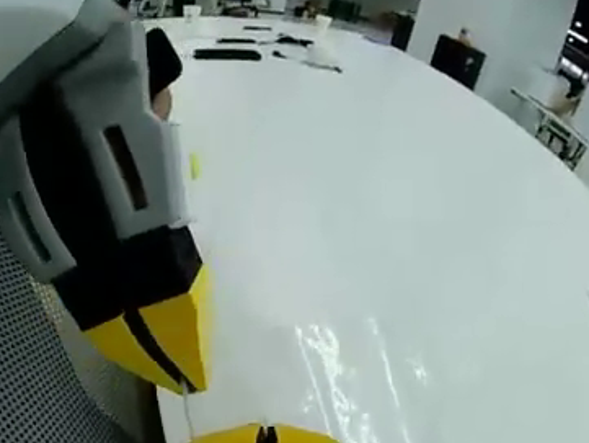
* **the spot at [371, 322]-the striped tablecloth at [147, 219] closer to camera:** Not visible.
* **which nearer the desk at [439, 265] vs the spot at [539, 136]:** The desk at [439, 265].
* **the spot at [415, 219] depth estimate:** 15.8 inches.
